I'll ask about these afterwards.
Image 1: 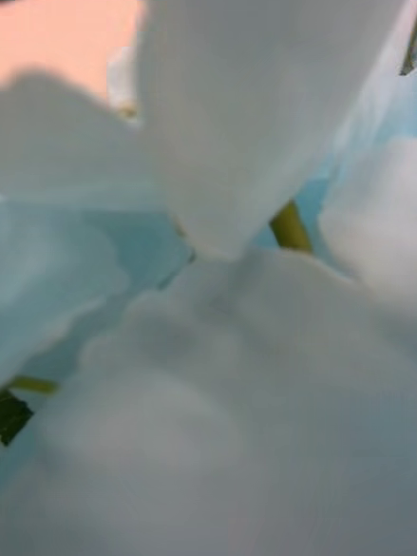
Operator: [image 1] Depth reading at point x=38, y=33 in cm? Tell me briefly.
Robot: The distance between the lens and point x=38, y=33 is 31.5 centimeters.
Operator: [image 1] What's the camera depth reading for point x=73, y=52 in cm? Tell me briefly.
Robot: Point x=73, y=52 is at a depth of 31.4 centimeters.
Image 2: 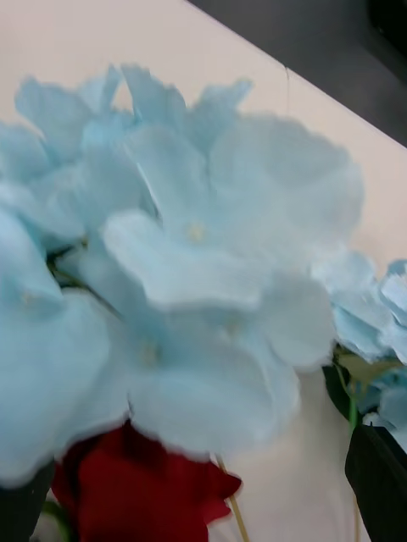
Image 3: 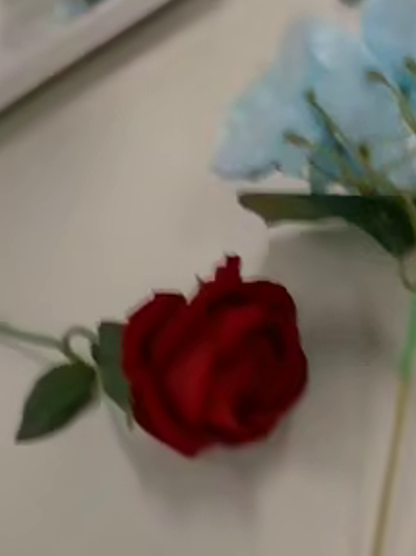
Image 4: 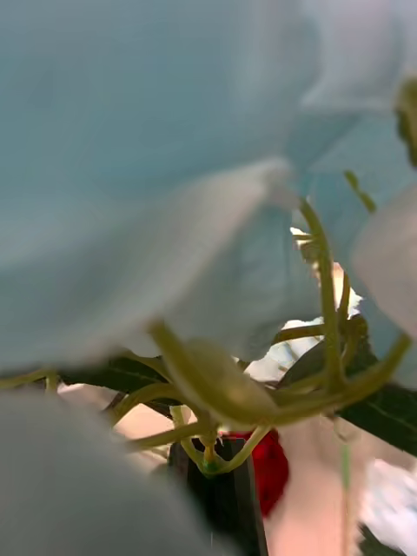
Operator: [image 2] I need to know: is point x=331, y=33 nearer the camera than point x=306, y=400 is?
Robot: no
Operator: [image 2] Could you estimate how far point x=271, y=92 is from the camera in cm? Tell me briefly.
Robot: The depth of point x=271, y=92 is 29.4 centimeters.
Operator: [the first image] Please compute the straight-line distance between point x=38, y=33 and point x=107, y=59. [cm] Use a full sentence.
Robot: In the real scene, point x=38, y=33 and point x=107, y=59 are separated by 6.2 centimeters, point to point.
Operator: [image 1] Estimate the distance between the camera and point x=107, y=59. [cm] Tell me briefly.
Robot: The depth of point x=107, y=59 is 31.9 centimeters.
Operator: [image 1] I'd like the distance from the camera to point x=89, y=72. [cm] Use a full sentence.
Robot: The distance from the camera to point x=89, y=72 comes out to 31.0 centimeters.
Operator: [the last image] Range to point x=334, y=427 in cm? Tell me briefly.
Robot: The camera is separated from point x=334, y=427 by 32.9 centimeters.
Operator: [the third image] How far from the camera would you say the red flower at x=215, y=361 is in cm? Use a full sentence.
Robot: The image puts the red flower at x=215, y=361 at a depth of 31.1 centimeters.
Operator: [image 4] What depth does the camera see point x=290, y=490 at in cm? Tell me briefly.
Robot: The range from the camera to point x=290, y=490 is 30.9 centimeters.
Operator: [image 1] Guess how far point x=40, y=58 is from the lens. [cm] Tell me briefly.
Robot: The camera is separated from point x=40, y=58 by 30.5 centimeters.
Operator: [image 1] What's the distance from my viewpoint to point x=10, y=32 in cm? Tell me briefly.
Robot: The distance from the camera to point x=10, y=32 is 30.9 centimeters.
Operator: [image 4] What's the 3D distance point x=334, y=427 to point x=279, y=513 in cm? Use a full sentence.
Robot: Measured point to point, point x=334, y=427 and point x=279, y=513 are 9.2 centimeters apart.
